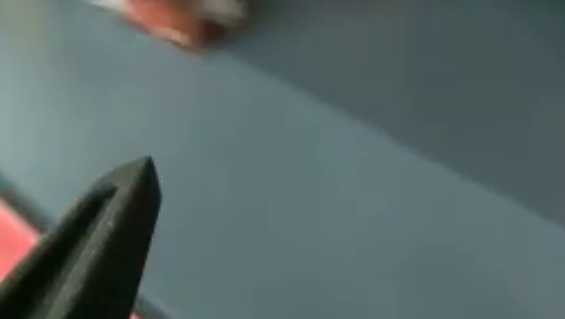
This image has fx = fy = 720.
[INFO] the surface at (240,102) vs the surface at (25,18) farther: surface at (25,18)
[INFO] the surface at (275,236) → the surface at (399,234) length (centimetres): 4.9
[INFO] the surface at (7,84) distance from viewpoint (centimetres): 39.1
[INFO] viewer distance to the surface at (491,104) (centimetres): 33.6
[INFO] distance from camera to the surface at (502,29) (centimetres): 38.4
